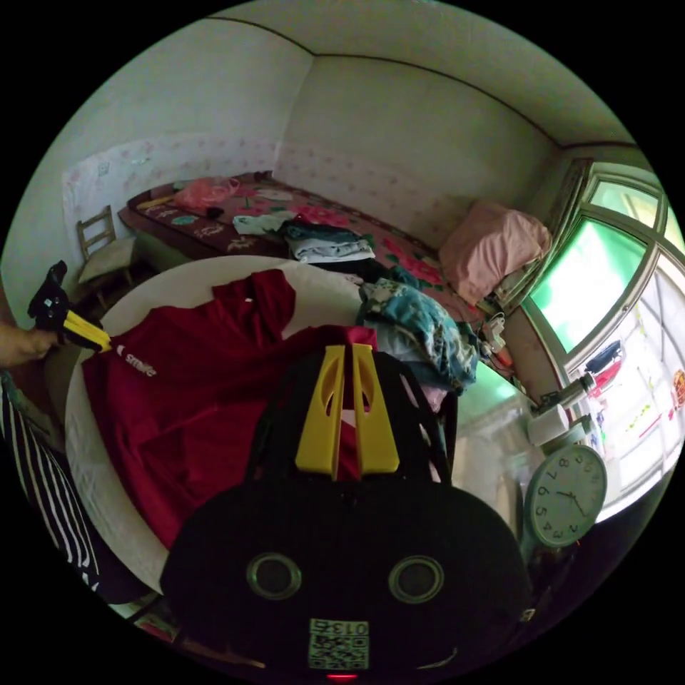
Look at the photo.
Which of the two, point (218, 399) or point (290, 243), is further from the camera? Point (290, 243).
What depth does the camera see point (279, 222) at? 0.917 m.
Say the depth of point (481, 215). 1.154 m.
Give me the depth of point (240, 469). 0.254 m.
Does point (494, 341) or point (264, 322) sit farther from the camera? Point (494, 341).
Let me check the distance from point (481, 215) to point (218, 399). 1.942 m.
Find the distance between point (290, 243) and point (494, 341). 1.002 m.
